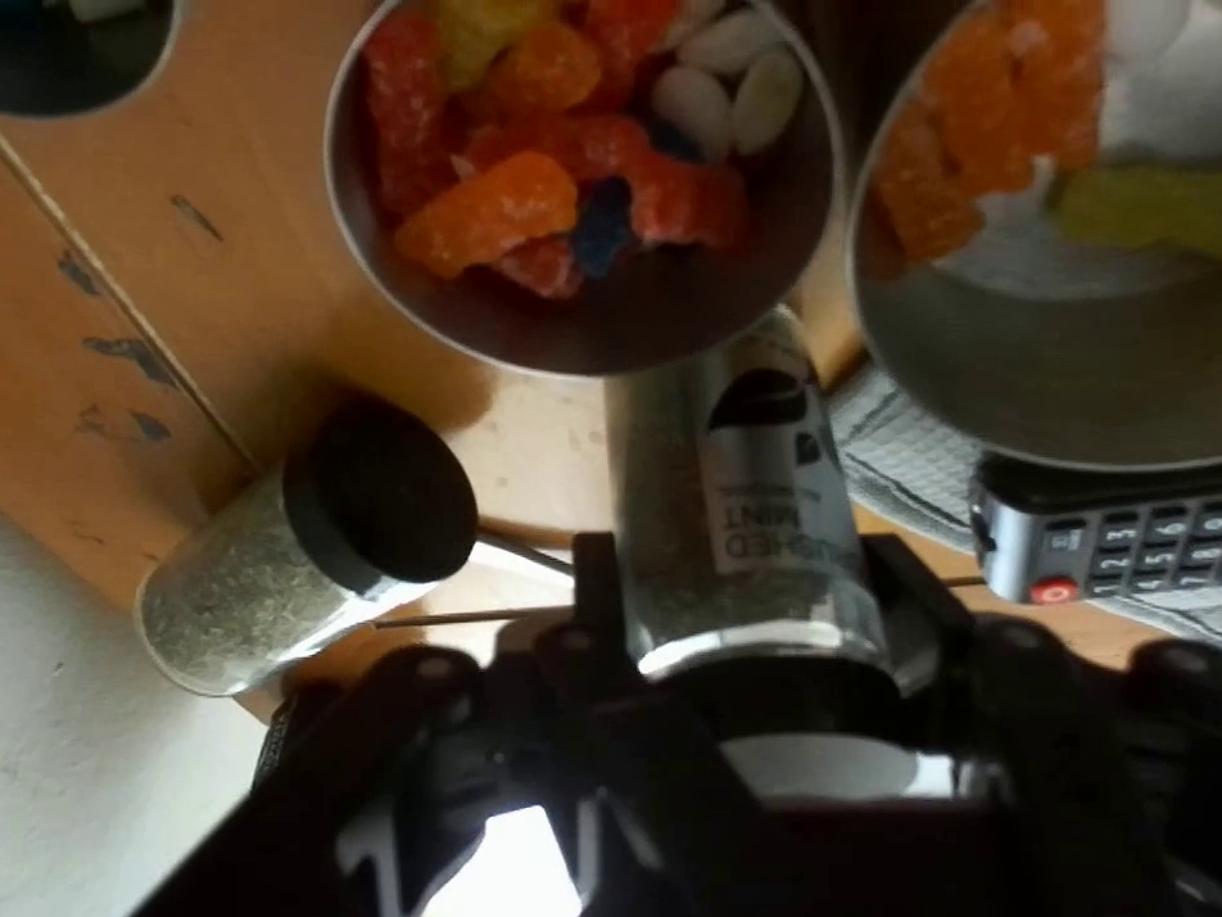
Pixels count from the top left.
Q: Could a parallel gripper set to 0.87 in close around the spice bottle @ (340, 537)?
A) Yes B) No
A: B)
